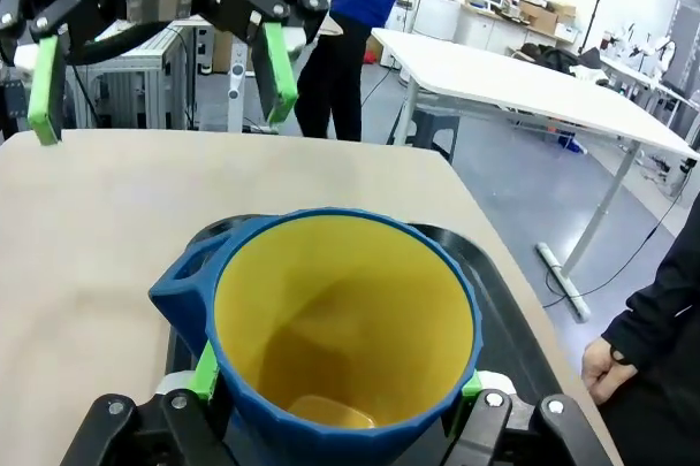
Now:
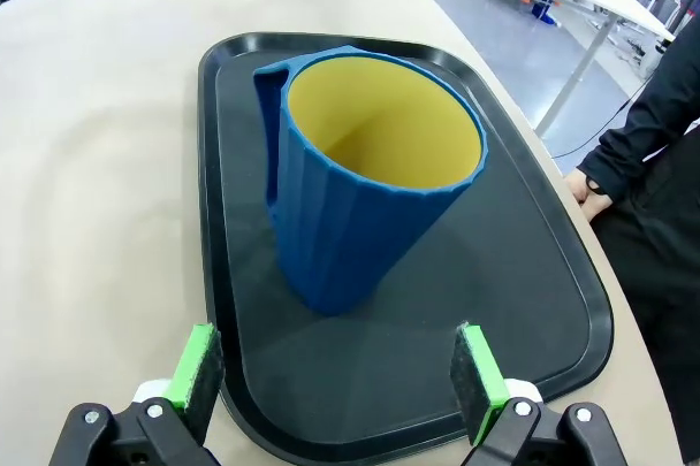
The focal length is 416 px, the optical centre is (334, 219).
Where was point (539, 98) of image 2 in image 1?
[566, 232]
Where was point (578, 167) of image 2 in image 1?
[602, 335]
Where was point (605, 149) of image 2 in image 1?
[630, 314]
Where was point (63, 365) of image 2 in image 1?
out of view
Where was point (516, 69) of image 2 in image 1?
[543, 204]
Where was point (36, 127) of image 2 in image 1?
[22, 292]
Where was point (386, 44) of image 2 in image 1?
hidden
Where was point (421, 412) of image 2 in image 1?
out of view
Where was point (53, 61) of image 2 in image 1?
[49, 217]
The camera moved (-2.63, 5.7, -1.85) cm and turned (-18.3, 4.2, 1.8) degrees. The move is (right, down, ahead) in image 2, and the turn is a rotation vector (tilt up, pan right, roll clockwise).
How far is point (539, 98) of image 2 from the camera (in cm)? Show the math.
Match in image 1: (566, 232)
Lens distortion: too large to triangulate
Depth ≈ 220.6 cm
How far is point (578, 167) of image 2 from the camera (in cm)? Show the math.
Match in image 1: (602, 335)
Lens distortion: too large to triangulate
Depth ≈ 46.0 cm
